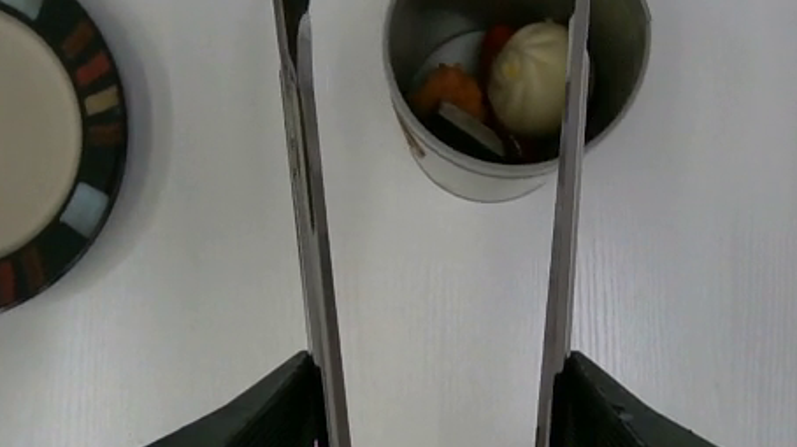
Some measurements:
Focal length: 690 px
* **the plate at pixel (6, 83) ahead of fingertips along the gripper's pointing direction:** 0.267m.
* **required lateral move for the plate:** Left.
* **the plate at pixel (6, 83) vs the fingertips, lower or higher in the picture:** Higher.
